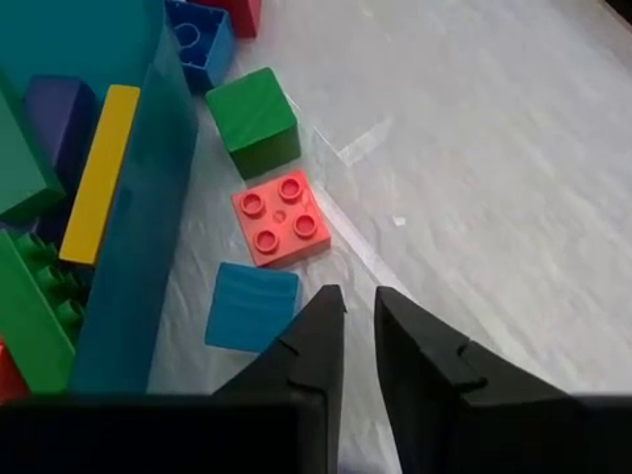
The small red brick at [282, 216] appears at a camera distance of 17.5 centimetres.
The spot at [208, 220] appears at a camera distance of 19.6 centimetres.
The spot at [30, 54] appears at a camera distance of 18.4 centimetres.
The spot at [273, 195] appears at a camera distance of 17.7 centimetres.
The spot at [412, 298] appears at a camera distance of 18.6 centimetres.
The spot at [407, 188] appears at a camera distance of 19.8 centimetres.
